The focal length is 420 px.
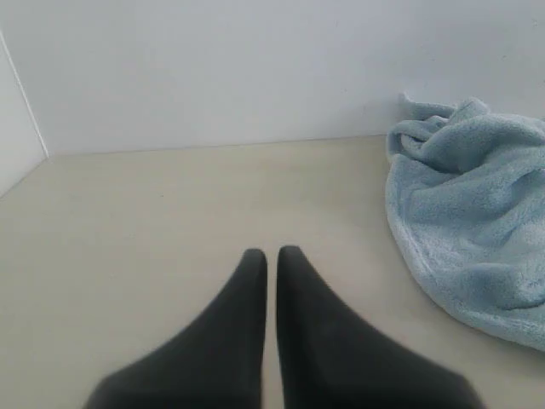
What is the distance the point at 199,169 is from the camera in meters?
0.597

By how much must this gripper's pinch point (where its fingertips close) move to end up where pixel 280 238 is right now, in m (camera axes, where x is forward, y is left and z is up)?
(0.307, -0.008, -0.022)

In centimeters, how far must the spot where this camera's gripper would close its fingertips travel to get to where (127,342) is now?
24.7

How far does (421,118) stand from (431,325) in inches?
14.15

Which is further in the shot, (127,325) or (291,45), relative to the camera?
(291,45)

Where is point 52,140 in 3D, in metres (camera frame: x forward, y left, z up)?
(0.679, 0.351, 0.073)

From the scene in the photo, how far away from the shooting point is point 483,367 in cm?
26.6

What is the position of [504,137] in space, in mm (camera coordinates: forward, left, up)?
(400, -221, 45)

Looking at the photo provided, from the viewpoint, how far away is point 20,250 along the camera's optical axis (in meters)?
0.449

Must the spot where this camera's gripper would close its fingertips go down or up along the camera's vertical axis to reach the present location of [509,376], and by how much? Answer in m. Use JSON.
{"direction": "down", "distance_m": 0.085}

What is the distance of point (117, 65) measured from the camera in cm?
60.8

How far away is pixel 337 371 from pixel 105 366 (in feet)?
0.970

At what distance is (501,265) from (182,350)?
34.0cm

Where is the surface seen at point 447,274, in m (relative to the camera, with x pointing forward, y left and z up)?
(0.339, -0.142, -0.072)

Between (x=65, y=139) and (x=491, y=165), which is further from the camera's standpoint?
(x=65, y=139)

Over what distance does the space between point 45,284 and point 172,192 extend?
18.8cm

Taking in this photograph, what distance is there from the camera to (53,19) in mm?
577

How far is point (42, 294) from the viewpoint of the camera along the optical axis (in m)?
0.381

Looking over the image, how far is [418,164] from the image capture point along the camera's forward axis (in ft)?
1.576

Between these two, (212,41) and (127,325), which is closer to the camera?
(127,325)

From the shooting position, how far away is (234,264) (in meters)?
0.397

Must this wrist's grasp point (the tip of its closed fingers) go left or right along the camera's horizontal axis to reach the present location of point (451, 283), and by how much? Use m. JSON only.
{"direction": "right", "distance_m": 0.140}

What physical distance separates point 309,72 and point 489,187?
0.307 metres

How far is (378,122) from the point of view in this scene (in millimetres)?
638

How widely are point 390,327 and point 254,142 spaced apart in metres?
0.416
